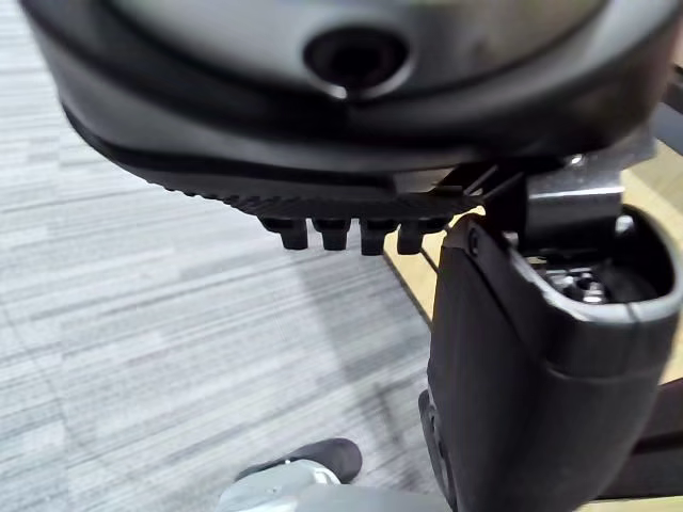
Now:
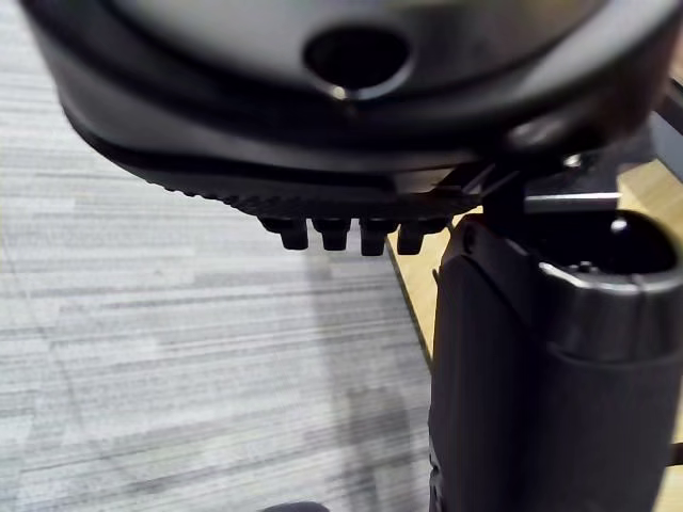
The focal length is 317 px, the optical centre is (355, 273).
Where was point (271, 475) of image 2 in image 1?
[294, 419]
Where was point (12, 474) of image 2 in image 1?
[58, 472]
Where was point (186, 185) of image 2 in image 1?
on the gripper
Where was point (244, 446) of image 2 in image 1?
[265, 402]
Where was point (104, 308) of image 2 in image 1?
[103, 316]
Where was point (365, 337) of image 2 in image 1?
[350, 290]
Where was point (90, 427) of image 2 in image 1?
[118, 417]
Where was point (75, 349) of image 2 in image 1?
[86, 356]
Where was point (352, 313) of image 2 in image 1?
[334, 272]
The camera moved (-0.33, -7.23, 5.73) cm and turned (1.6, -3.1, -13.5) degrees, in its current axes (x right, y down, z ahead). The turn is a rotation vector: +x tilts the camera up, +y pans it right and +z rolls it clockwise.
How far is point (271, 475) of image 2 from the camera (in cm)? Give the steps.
Same point in image 1: (294, 419)
Lens distortion: small
With the camera's turn undone = (294, 419) rotated by (-1.6, 3.1, 13.5) degrees = (277, 412)
Disparity in y = 412 − 475 = -63 px
Pixels from centre = 412 − 273 = 139 px
Depth = (focal length × move down − pixels from centre × move ahead) / disparity = (317 × (-7.23) − 139 × 5.73) / (-63) = (-2291.91 − 796.47) / (-63) = -3088.38 / (-63) = 49.0 cm
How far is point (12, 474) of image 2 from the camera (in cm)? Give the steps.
Same point in image 1: (58, 472)
Lens distortion: too large to triangulate
Estimated depth ≈ 41.5 cm
